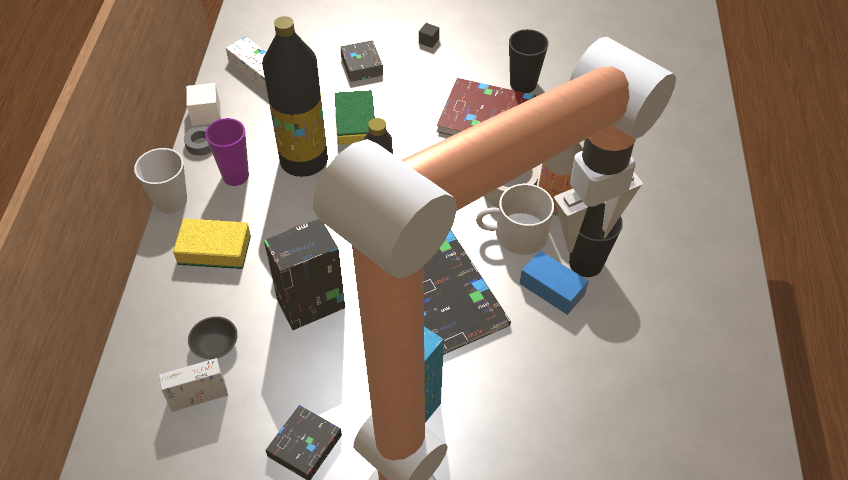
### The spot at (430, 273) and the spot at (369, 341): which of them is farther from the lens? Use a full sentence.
From the camera's viewpoint, the farther of the spot at (430, 273) and the spot at (369, 341) is the spot at (430, 273).

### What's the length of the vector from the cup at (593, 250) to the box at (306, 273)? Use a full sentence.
Measured in 3D, the distance from the cup at (593, 250) to the box at (306, 273) is 0.45 metres.

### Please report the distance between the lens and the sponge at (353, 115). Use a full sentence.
The z-distance from the camera to the sponge at (353, 115) is 1.66 metres.

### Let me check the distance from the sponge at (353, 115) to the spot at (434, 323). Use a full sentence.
The actual distance between the sponge at (353, 115) and the spot at (434, 323) is close to 0.47 metres.

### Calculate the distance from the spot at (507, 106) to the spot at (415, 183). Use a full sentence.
A straight line from the spot at (507, 106) to the spot at (415, 183) would be 1.04 metres long.

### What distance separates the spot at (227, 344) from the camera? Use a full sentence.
The spot at (227, 344) is at a depth of 1.39 metres.

